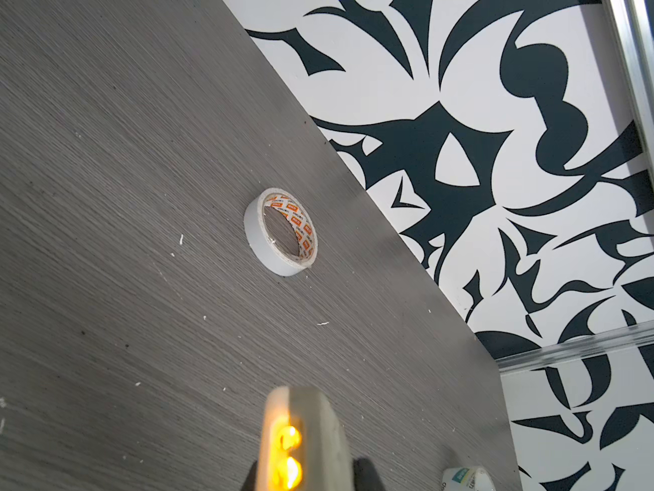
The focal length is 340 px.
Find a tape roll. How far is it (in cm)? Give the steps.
Location: (282, 262)
Edge pixels: (256, 198), (305, 268)
Apparent size = √((305 − 256)² + (268 − 198)²) = 85 px
Actual size ≈ 8.7 cm
Distance from the camera = focal length × actual size ÷ apparent size = 340 × 8.7 ÷ 85 = 34.8 cm
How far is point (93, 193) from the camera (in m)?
0.250
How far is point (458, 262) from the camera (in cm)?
76.6
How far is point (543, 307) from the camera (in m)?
0.822
